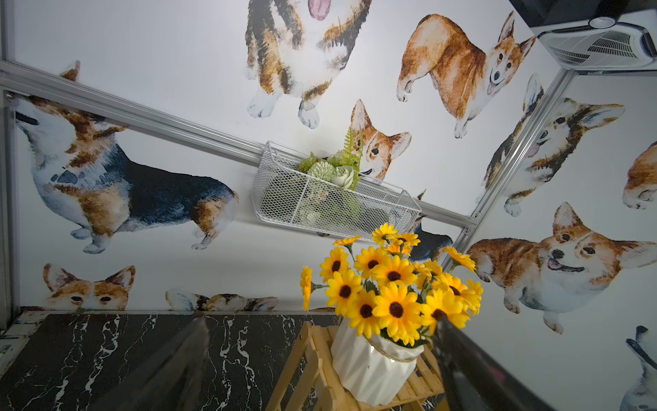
Question: Which of these two is further from the camera: the surface at column 301, row 313, the surface at column 197, row 364?
1: the surface at column 197, row 364
2: the surface at column 301, row 313
Answer: 2: the surface at column 301, row 313

Question: Estimate how far the surface at column 366, row 264 lies from the surface at column 384, row 388 in the physical scene.
1: 4.1 cm
2: 7.2 cm
3: 12.8 cm
4: 2.3 cm
Answer: 3: 12.8 cm

Question: Work out how far the surface at column 366, row 264 is from the camera's viewpoint.
1: 11.6 cm
2: 51.8 cm
3: 24.6 cm
4: 5.5 cm
Answer: 3: 24.6 cm

Question: Which is farther from the spot the photo was taken from, the surface at column 332, row 296 or the surface at column 422, row 197?
1: the surface at column 422, row 197
2: the surface at column 332, row 296
Answer: 1: the surface at column 422, row 197

Question: Estimate depth: the surface at column 437, row 226.
1: 502.1 cm
2: 152.0 cm
3: 83.7 cm
4: 276.3 cm
Answer: 3: 83.7 cm

